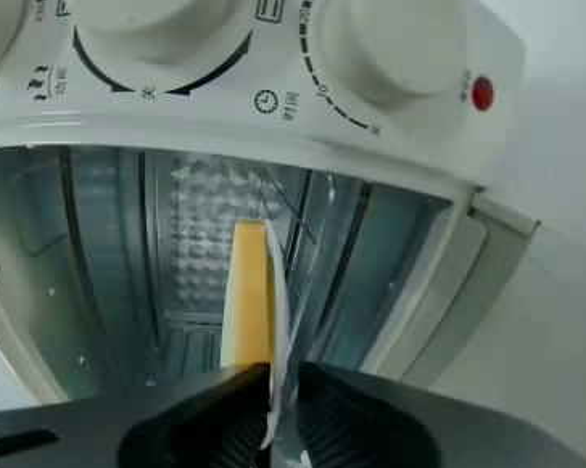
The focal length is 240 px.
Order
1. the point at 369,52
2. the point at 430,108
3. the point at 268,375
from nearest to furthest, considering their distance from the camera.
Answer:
the point at 369,52 → the point at 430,108 → the point at 268,375

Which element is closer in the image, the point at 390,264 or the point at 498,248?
the point at 498,248

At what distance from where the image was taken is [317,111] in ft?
0.222

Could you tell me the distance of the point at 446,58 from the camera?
55 mm

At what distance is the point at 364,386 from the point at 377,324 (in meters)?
0.069

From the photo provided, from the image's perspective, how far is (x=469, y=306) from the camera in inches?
4.54

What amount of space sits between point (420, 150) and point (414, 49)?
36 millimetres

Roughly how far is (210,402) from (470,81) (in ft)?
0.454

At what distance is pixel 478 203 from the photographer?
0.095 m

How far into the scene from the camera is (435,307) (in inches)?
4.66

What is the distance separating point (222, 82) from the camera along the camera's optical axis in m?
0.059

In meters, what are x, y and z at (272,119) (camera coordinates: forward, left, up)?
(0.067, 0.006, 0.033)

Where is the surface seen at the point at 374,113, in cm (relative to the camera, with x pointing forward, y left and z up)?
(7.0, -2.6, 3.8)

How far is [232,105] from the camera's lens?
0.063 metres

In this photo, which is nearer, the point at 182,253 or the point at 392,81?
the point at 392,81

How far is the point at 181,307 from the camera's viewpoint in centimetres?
35.2

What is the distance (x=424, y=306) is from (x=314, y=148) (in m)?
0.100

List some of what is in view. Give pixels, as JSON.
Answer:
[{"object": "small microwave", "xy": [211, 8]}]
